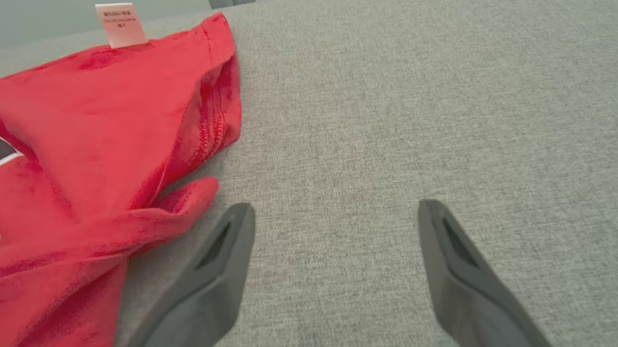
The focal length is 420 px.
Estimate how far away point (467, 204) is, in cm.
17.2
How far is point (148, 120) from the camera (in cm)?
21.3
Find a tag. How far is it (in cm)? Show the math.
Pixel: (117, 13)
Edge pixels: (113, 3), (129, 45)
Size in pixels = sqrt((129 - 113)**2 + (45 - 3)**2) = 45 px
Real size ~ 2.9 cm
Depth = focal length * real size / size in pixels = 420 * 2.9 / 45 = 27.1 cm
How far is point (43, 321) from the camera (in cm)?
13.7
